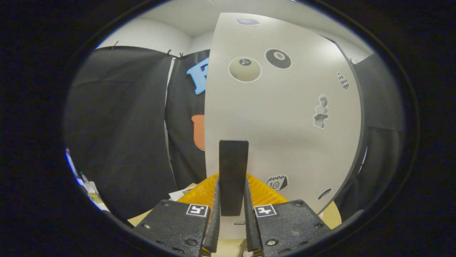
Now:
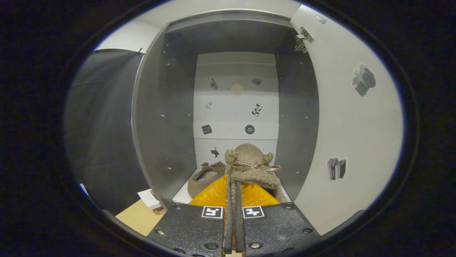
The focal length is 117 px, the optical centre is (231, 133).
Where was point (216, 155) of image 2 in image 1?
hidden
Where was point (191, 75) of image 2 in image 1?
hidden
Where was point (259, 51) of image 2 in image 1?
hidden
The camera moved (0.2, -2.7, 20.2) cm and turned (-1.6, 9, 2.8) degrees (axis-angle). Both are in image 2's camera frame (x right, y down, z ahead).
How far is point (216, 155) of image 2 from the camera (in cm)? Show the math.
Match in image 1: hidden, so can't triangulate
Estimated depth: about 48.3 cm
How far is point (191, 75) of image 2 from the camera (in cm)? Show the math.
Match in image 1: hidden, so can't triangulate
Estimated depth: about 38.9 cm
